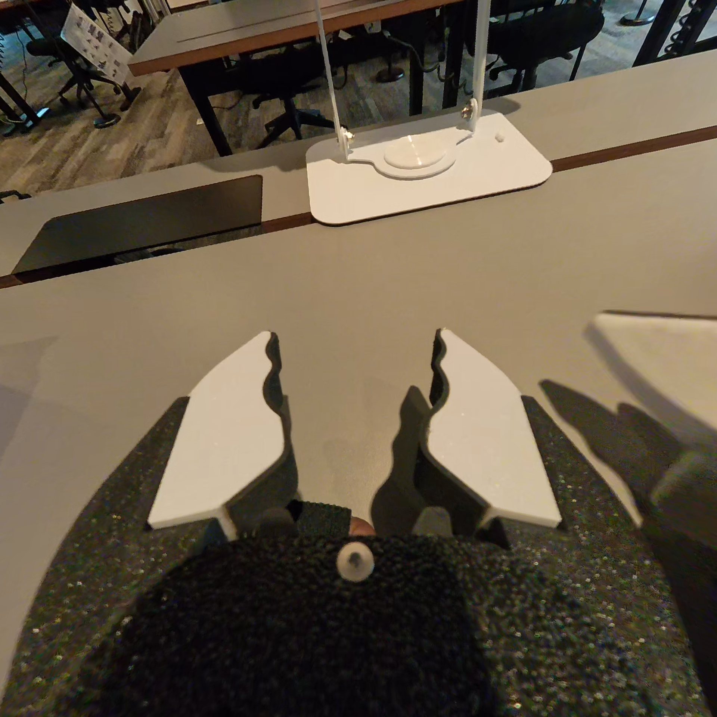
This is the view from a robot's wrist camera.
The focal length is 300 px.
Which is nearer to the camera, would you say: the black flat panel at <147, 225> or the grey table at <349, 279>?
the grey table

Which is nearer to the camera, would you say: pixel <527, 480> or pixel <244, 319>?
pixel <527, 480>

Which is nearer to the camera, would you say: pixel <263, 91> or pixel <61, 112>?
pixel <263, 91>

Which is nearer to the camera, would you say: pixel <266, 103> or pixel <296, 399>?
pixel <296, 399>

